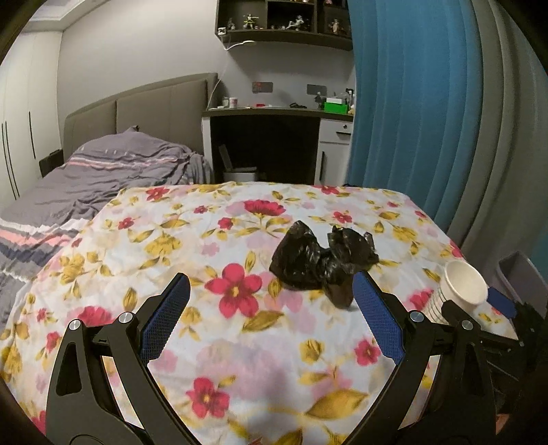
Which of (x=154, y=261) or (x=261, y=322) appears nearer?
(x=261, y=322)

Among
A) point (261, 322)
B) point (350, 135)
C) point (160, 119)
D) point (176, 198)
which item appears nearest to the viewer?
point (261, 322)

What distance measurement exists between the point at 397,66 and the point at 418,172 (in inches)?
18.57

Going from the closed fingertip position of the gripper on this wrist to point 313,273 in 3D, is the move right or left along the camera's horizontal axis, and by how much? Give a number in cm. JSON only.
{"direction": "right", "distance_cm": 4.8}

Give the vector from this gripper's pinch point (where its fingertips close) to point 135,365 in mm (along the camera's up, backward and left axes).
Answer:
(-11, 89, 42)

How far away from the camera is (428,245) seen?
1.000ft

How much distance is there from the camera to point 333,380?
14.0 centimetres

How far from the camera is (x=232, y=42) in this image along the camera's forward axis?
117.5cm

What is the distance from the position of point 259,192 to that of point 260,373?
374 millimetres

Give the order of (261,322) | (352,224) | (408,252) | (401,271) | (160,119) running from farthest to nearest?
1. (160,119)
2. (352,224)
3. (408,252)
4. (401,271)
5. (261,322)

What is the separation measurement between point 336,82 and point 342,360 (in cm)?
187.2

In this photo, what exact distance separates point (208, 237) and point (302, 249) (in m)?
0.154

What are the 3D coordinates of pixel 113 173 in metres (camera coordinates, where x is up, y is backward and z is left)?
(0.270, -0.967, 0.954)

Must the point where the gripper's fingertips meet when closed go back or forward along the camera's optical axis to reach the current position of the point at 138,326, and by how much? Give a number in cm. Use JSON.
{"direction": "back", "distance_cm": 6.9}

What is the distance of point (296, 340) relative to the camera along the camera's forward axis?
0.180 meters

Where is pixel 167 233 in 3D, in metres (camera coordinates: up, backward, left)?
(-0.027, -0.322, 0.177)

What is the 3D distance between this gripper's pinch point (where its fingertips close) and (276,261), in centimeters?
11.1

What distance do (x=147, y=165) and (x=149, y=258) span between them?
41.00 inches

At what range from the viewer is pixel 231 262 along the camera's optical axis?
0.275 m

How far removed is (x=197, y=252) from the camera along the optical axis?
11.37 inches

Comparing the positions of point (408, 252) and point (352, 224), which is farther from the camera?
point (352, 224)

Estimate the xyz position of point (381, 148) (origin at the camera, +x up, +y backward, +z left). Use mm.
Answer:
(321, -828, -501)

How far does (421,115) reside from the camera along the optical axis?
51.8 centimetres

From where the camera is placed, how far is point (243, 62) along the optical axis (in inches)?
52.57

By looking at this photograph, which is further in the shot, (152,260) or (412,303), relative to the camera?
(152,260)

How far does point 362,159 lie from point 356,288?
111.6 centimetres

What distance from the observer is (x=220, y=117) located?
125.0 cm
